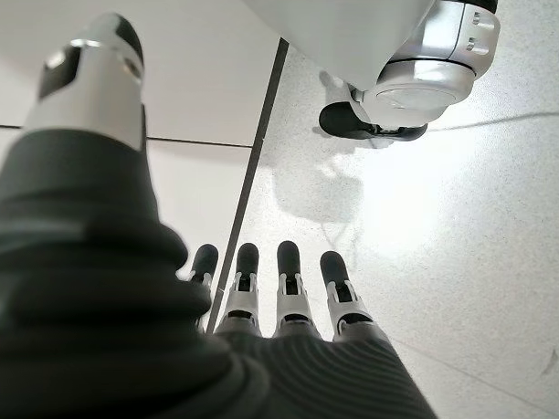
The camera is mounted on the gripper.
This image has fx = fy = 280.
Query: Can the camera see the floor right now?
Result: Yep.
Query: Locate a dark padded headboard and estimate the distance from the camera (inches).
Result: Dark padded headboard not found.
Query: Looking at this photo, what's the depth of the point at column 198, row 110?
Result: 15.2 in.
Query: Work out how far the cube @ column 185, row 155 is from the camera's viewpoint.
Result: Not in frame.
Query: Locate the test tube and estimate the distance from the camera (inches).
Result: Can't see any test tube.
